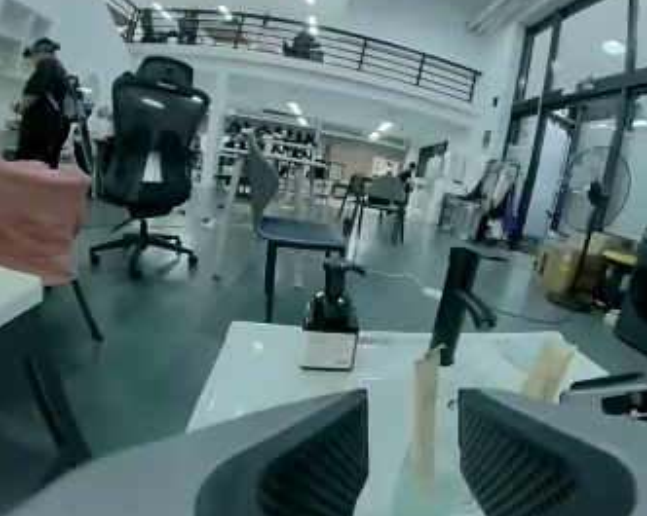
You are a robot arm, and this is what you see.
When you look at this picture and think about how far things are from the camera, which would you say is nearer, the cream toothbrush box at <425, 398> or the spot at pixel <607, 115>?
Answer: The cream toothbrush box at <425, 398>.
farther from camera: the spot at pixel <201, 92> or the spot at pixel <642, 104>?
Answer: The spot at pixel <642, 104>.
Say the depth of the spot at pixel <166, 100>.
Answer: ~1.40 metres.
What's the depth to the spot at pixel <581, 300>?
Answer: ~1.93 metres.
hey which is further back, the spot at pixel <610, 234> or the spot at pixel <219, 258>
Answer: The spot at pixel <610, 234>.
